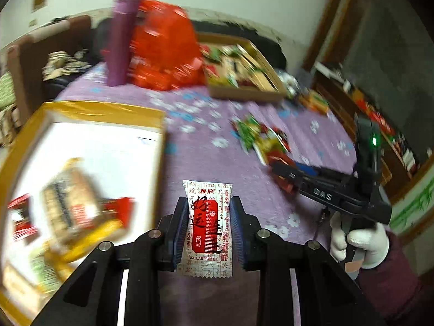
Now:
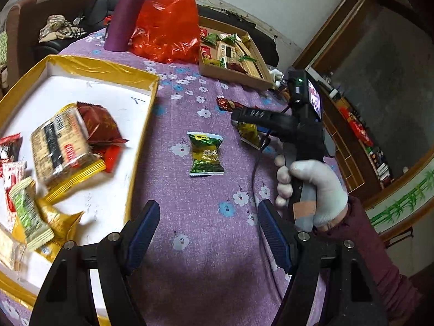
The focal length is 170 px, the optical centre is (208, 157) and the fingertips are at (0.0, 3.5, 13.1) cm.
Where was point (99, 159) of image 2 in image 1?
[110, 217]
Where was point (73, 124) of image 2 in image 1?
[79, 182]
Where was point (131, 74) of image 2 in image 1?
[134, 113]
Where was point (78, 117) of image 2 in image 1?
[83, 173]
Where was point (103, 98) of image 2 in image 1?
[109, 143]
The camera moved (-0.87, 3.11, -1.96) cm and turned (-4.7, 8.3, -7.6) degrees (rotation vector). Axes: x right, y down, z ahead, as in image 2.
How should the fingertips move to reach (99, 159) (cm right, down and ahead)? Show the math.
Same point in image 1: (110, 217)
Lens distortion: too large to triangulate
Depth by eye ~ 14.2 cm
Right of the camera ~ -10.8 cm
Down from the camera ~ 0.1 cm
From the fingertips = (right, down, depth) - fingertips = (-10.8, 0.1, 14.2) - (0.0, 3.5, 13.1) = (-10.8, -3.4, 1.1) cm
Would closing now pinch that exact spot? no
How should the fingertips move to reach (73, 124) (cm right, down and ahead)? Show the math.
Same point in image 1: (79, 182)
Lens distortion: too large to triangulate
Depth by eye ~ 13.5 cm
Right of the camera ~ -14.4 cm
Down from the camera ~ -3.5 cm
From the fingertips = (right, down, depth) - fingertips = (-14.4, -3.5, 13.5) - (0.0, 3.5, 13.1) = (-14.4, -7.0, 0.4) cm
Would closing now pinch that exact spot? no
